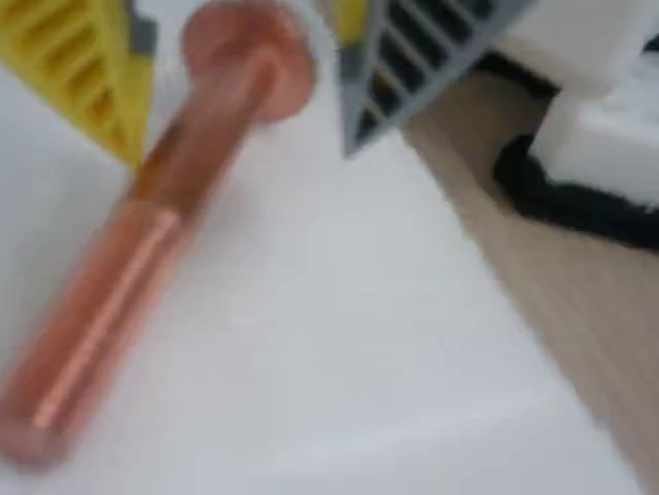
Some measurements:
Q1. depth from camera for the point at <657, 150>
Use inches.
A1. approximately 4.8in

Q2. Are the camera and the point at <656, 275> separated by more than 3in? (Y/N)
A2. Y

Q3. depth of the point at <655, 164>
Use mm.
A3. approximately 124mm

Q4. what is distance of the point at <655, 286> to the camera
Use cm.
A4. approximately 14.8cm

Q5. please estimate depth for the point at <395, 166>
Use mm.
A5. approximately 132mm

